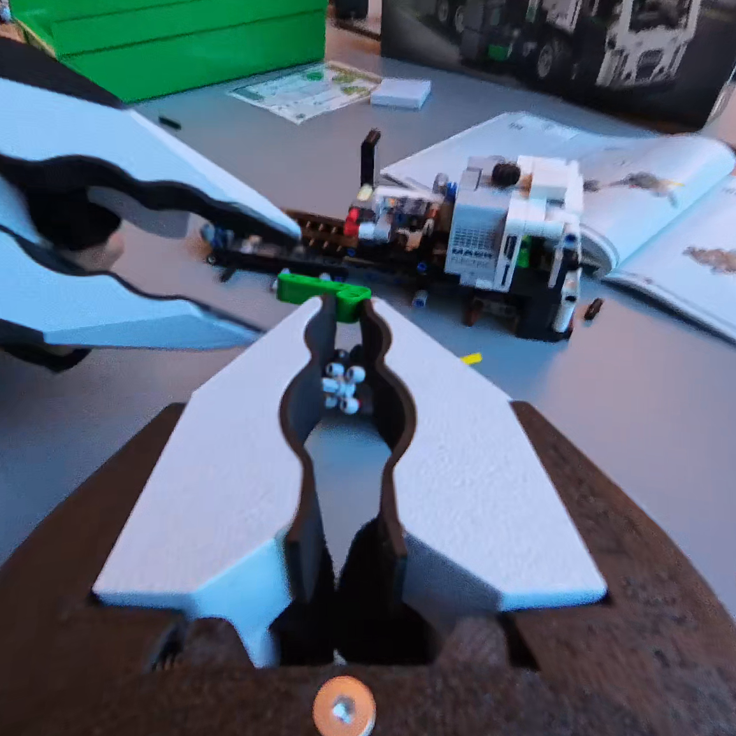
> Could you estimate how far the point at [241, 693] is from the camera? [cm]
5.1 centimetres
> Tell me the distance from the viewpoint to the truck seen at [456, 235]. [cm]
24.2 centimetres
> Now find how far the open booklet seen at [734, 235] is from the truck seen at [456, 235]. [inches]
7.9 inches
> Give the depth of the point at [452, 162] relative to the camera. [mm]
403 millimetres
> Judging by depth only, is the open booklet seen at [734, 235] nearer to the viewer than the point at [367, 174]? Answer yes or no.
No
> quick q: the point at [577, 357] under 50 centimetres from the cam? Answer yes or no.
Yes
